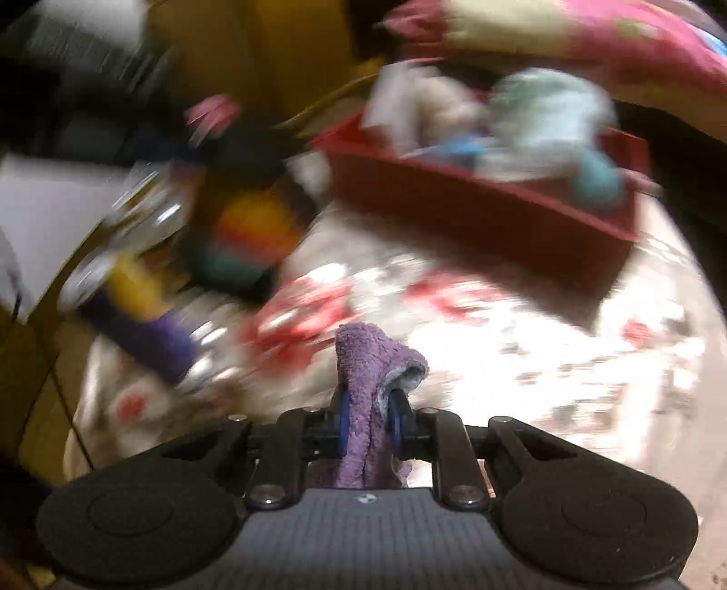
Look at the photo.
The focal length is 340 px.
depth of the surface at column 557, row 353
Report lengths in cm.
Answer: 20.7 centimeters
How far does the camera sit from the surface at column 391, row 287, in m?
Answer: 0.262 meters
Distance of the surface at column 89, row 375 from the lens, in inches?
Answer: 10.6 inches
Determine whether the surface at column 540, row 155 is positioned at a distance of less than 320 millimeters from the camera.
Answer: yes
